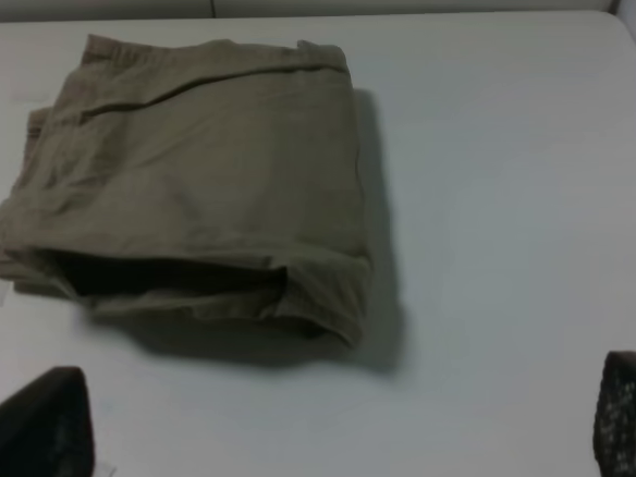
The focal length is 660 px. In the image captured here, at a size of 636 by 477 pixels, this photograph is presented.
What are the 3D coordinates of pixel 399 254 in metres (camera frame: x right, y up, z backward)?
(0.058, -0.011, -0.475)

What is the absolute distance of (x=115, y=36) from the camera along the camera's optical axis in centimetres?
64.1

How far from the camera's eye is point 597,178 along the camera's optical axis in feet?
1.721

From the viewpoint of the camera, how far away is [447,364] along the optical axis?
42.0 centimetres

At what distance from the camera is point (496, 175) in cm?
52.6

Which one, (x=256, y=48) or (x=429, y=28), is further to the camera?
(x=429, y=28)

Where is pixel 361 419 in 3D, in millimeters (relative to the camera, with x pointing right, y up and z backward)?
(26, -108, -396)

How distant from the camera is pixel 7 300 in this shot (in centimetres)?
45.1

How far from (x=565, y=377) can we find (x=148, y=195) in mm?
289

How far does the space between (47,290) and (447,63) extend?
396mm

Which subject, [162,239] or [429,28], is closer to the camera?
[162,239]

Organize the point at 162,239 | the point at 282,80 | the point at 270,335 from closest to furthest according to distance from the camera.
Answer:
the point at 162,239, the point at 270,335, the point at 282,80

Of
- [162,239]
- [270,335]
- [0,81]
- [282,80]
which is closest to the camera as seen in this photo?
[162,239]

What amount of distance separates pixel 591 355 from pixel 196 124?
316 millimetres

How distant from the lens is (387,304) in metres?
0.448

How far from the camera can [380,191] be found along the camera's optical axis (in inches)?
20.28

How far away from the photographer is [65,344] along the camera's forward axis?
429mm

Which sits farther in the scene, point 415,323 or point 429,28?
point 429,28

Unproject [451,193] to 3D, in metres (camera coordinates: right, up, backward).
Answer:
(0.103, 0.035, -0.514)

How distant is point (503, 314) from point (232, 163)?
210mm

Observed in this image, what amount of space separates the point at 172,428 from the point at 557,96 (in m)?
0.426

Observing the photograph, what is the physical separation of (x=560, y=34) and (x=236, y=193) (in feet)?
1.296

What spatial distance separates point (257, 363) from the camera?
42.0 centimetres
